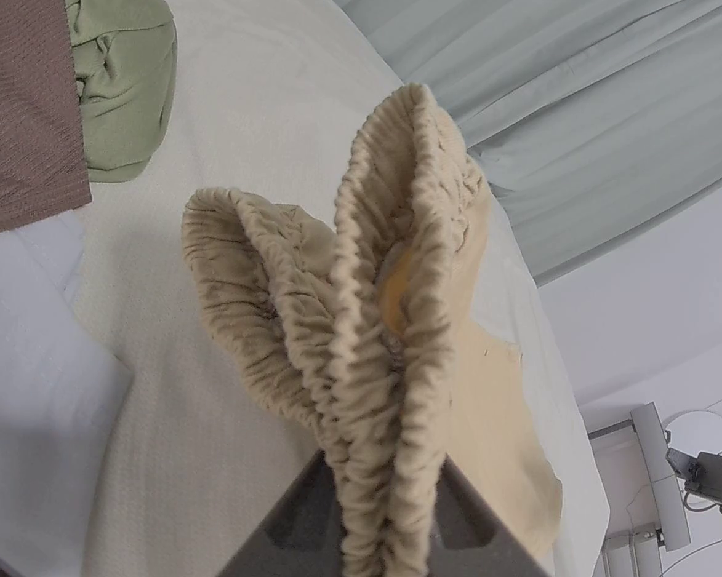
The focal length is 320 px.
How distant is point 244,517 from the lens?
0.118 metres

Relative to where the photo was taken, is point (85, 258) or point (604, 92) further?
point (604, 92)

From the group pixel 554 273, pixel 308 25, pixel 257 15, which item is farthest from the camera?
pixel 554 273

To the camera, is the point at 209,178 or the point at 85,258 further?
the point at 209,178

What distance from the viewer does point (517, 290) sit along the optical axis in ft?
2.606

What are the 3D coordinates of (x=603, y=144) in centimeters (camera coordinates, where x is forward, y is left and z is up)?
(116.2, -113.0, 65.4)

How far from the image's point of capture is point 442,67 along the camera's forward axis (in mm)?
972

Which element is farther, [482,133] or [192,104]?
[482,133]

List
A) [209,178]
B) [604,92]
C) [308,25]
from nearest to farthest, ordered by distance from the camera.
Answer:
[209,178] → [308,25] → [604,92]

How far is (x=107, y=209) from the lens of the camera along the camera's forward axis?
4.80 inches

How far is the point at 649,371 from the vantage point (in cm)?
162.4

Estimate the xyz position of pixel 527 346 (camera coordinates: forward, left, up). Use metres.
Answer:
(0.598, -0.335, -0.122)

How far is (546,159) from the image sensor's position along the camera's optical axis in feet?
4.130

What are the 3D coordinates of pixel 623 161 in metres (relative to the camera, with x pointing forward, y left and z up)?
(1.223, -1.309, 0.615)

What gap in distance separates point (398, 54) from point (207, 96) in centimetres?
102.0

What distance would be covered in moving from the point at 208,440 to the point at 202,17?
1.126 feet

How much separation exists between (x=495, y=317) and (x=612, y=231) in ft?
5.873

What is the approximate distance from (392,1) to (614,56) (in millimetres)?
861

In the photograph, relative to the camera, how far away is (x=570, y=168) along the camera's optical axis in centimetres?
129.0

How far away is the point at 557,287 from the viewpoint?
193.2 centimetres

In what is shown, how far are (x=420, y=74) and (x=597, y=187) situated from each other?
1.128 metres

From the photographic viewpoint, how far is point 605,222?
1.569 metres

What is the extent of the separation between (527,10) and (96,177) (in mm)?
1282
